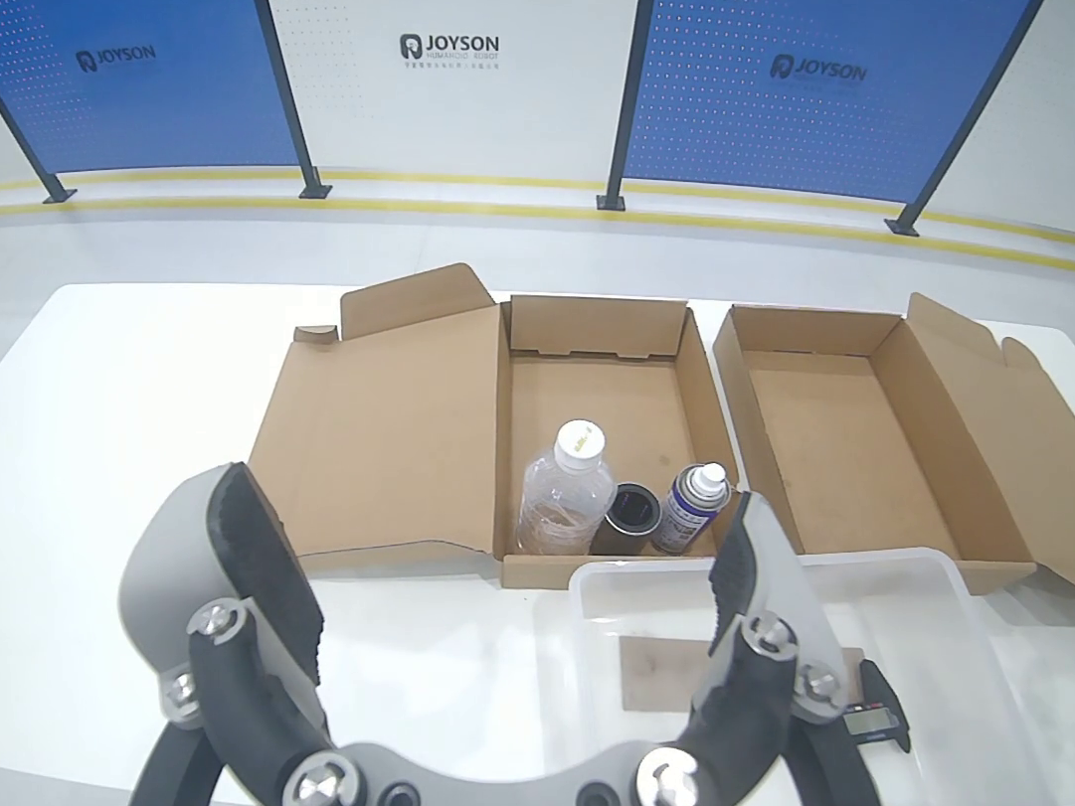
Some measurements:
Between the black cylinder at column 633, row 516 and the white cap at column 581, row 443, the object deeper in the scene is the black cylinder.
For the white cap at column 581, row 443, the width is 3.1 cm.
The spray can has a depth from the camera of 37.0 cm.
